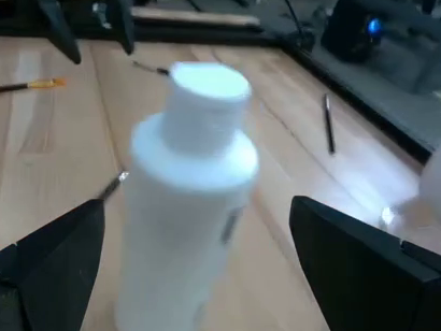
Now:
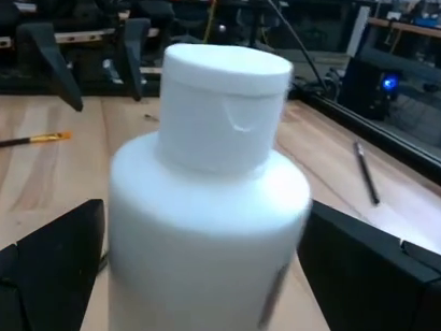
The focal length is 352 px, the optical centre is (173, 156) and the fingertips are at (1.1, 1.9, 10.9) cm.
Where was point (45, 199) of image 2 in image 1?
[49, 143]
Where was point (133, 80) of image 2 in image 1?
[126, 36]
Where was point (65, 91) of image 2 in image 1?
[63, 45]
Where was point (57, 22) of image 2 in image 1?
out of view
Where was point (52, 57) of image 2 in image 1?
[51, 12]
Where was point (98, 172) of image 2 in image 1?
[94, 119]
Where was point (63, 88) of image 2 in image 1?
[62, 42]
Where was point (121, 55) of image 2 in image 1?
[114, 8]
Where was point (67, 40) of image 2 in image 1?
out of view
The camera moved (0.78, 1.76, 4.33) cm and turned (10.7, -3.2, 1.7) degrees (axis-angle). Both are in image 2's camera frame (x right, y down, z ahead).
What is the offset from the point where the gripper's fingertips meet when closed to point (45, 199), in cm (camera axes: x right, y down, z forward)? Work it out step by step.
Same point in image 1: (49, 143)
Lens distortion: small
Without the rotation = (49, 143) rotated by (-10.7, 3.2, -1.7) degrees = (70, 212)
Disparity in x = 70 - 45 = 25 px
Pixels from centre = 70 - 173 = -103 px
Depth = (focal length · move right - pixels from centre · move ahead) / disparity = (352 · 0.78 - (-103) · 4.33) / 25 = (274.56 - (-445.99)) / 25 = 720.55 / 25 = 28.8 cm
Right of the camera = (x - centre x) · depth / focal length = (45 - 173) · 28.8 / 352 = -10.5 cm
Down from the camera = (y - centre y) · depth / focal length = (199 - 156) · 28.8 / 352 = 3.5 cm
From the fingertips = (right, down, depth) - fingertips = (-10.5, 3.5, 28.8) - (1.1, 1.9, 10.9) = (-11.6, 1.6, 17.9) cm
Between the fingers? no
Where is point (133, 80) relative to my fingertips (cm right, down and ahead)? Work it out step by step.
Same point in image 1: (126, 36)
Lens distortion: small
Without the rotation = (126, 36) rotated by (-10.7, 3.2, -1.7) degrees = (145, 107)
Disparity in y = 107 - 80 = 27 px
Pixels from centre = 107 - 156 = -49 px
Depth = (focal length · move down - pixels from centre · move ahead) / disparity = (352 · 1.76 - (-49) · 4.33) / 27 = (619.52 - (-212.17)) / 27 = 831.69 / 27 = 30.8 cm
Right of the camera = (x - centre x) · depth / focal length = (133 - 173) · 30.8 / 352 = -3.5 cm
Down from the camera = (y - centre y) · depth / focal length = (80 - 156) · 30.8 / 352 = -6.7 cm
From the fingertips = (right, down, depth) - fingertips = (-3.5, -6.7, 30.8) - (1.1, 1.9, 10.9) = (-4.6, -8.6, 19.9) cm
Between the fingers? no
